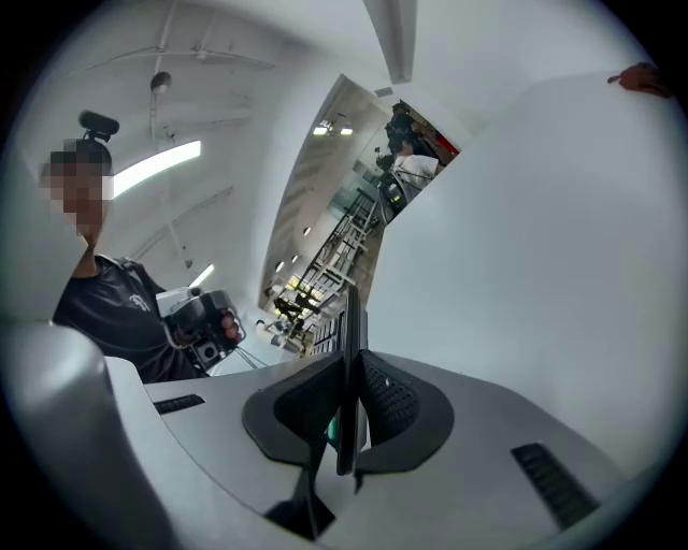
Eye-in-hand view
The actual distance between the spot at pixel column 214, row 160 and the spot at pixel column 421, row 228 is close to 2.9 m.
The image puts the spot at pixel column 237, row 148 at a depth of 1.9 m.
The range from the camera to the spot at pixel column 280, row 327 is 2.9 m.
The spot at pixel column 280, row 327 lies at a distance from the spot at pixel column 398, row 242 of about 3.0 m.
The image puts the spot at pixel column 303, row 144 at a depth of 1.7 m.
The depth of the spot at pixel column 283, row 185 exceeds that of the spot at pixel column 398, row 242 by 1.6 m.
